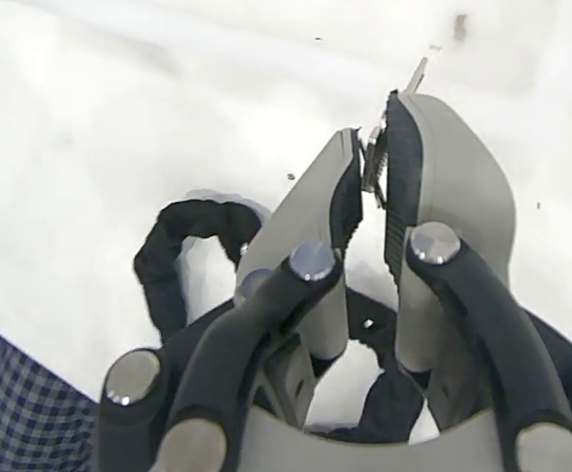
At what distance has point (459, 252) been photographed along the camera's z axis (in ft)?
0.270

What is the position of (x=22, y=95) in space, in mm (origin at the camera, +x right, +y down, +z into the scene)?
(-186, -99, 361)

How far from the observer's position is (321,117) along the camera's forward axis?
0.827 ft

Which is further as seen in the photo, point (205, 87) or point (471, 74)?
point (205, 87)

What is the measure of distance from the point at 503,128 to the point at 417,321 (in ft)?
0.360

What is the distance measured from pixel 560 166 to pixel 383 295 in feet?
0.416

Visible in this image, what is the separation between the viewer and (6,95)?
1.211 feet

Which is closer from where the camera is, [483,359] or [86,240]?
[483,359]

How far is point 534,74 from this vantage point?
6.05 inches

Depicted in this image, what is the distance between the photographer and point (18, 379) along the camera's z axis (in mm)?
694

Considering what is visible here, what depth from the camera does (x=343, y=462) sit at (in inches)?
2.63

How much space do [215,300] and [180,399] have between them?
0.278 m

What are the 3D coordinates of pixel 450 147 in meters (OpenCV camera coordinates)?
(0.034, -0.018, 0.096)

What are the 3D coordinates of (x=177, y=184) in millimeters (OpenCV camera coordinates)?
(-69, -34, 323)

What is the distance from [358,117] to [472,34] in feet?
0.288

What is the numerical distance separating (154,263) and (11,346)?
1.532 ft

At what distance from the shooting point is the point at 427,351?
9.4cm

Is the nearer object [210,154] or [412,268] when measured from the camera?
[412,268]

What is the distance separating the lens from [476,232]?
0.092m

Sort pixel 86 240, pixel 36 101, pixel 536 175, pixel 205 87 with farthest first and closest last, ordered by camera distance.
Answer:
1. pixel 86 240
2. pixel 36 101
3. pixel 205 87
4. pixel 536 175

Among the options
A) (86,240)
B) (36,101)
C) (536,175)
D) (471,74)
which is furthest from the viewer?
(86,240)

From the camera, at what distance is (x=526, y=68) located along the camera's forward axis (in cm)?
15.5
